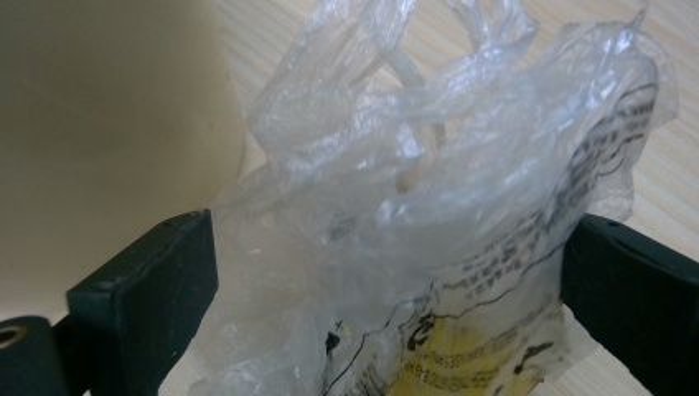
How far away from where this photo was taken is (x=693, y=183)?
0.561 ft

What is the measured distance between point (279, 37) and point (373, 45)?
0.05 meters

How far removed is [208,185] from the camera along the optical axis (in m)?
0.15

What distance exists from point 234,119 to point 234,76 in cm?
2.4

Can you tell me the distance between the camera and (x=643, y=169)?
0.563 feet

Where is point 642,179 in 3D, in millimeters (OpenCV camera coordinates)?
(140, -9, 169)

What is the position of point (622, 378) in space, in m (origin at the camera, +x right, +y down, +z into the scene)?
(0.104, 0.069, 0.135)

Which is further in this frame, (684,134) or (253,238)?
(684,134)

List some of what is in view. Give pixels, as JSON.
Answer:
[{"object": "printed bag", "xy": [429, 205]}]

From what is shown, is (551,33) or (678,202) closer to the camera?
(678,202)

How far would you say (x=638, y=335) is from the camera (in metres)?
0.07

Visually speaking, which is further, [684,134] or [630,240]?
[684,134]

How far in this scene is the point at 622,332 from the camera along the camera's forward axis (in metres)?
0.07

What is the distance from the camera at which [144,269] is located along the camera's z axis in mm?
61

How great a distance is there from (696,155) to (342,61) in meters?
0.18

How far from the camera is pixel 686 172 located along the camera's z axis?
0.17 metres

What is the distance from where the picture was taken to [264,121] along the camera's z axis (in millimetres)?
160

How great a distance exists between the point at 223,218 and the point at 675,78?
0.799 feet
